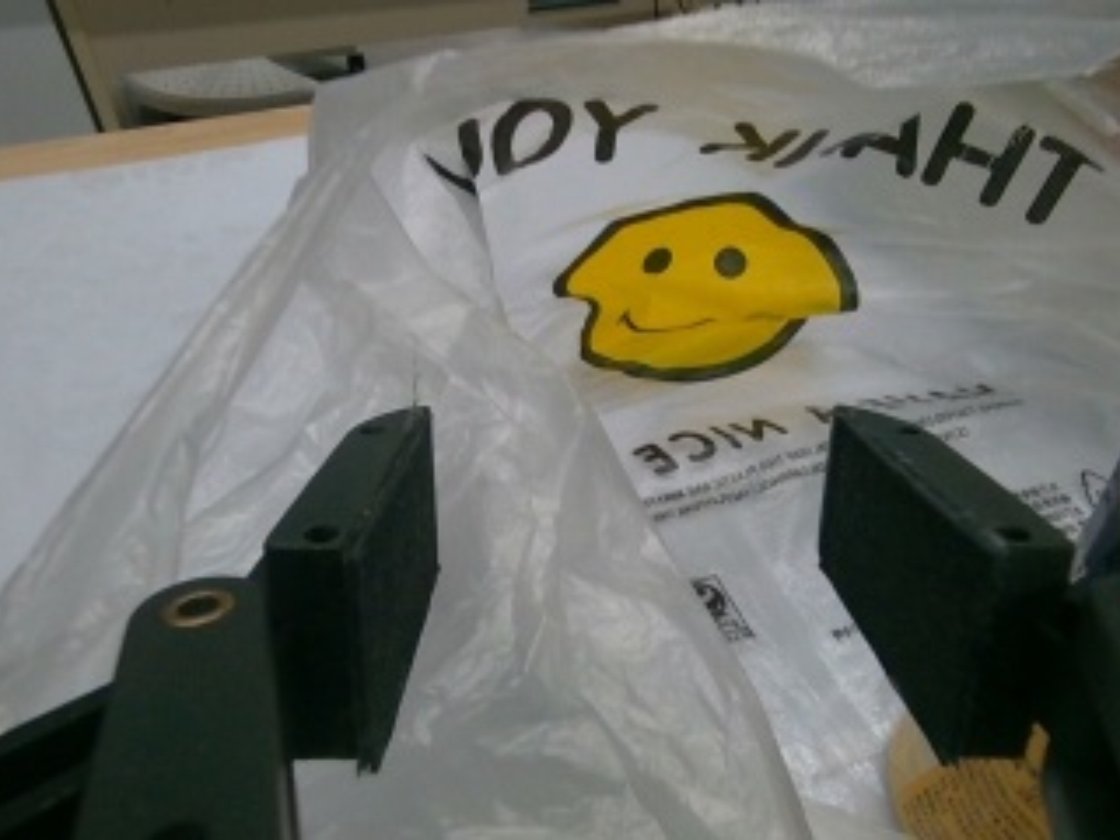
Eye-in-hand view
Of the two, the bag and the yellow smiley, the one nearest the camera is the bag.
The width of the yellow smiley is 6 centimetres.
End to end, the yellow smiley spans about 9 centimetres.
